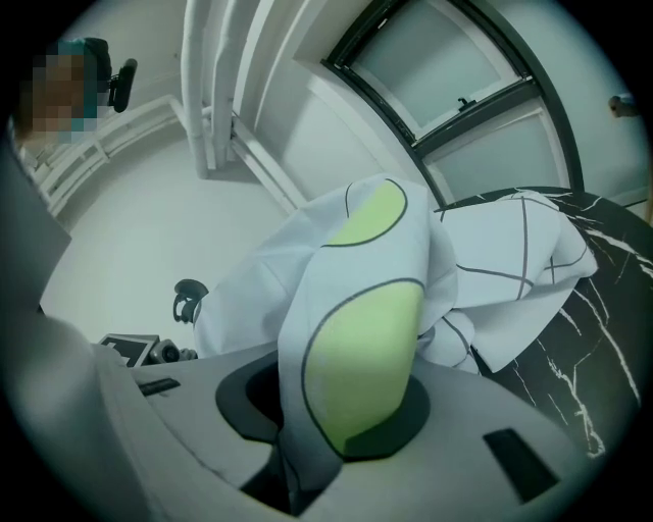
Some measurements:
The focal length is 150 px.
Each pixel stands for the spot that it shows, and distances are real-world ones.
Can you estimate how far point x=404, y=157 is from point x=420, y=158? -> It comes to 17.4 centimetres.
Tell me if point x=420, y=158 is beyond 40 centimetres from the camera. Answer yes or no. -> Yes
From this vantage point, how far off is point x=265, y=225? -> 134.3 centimetres or so.
